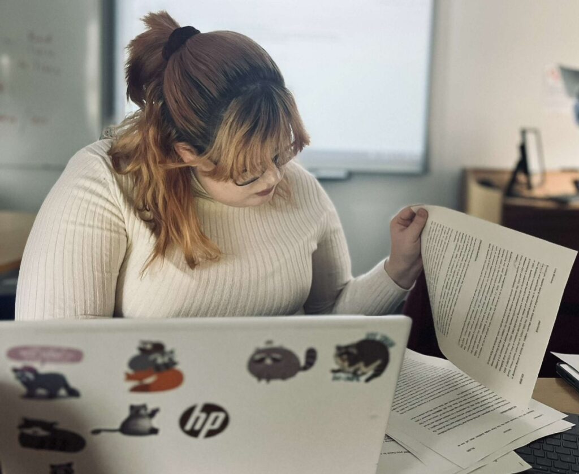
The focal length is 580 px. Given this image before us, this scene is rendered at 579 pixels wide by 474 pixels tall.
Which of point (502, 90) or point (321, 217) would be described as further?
point (502, 90)

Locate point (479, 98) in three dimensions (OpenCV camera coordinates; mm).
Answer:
(853, -623, 2617)

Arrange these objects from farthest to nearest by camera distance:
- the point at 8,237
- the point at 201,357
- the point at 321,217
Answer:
the point at 8,237
the point at 321,217
the point at 201,357

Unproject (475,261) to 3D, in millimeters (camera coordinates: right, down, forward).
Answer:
(256, 33, 804)

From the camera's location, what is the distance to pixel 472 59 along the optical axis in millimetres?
2576

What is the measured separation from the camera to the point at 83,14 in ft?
8.09

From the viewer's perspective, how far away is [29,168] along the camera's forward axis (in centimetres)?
259

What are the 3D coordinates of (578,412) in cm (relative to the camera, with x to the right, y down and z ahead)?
(37, 23, 75)

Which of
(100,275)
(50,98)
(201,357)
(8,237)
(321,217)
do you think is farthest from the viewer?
(50,98)

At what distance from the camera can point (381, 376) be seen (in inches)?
19.3

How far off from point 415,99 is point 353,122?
0.30m

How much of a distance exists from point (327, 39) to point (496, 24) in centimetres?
74

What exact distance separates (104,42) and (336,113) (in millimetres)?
1049

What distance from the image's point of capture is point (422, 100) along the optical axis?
103 inches

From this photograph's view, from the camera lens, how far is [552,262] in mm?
694

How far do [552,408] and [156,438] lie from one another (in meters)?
0.52

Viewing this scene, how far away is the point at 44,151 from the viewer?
257 cm

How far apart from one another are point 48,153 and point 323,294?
189 centimetres

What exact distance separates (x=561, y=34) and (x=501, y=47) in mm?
280

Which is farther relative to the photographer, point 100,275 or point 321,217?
point 321,217

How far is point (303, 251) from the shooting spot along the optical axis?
1022 millimetres

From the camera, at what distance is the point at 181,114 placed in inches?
32.8

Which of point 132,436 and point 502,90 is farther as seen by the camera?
point 502,90
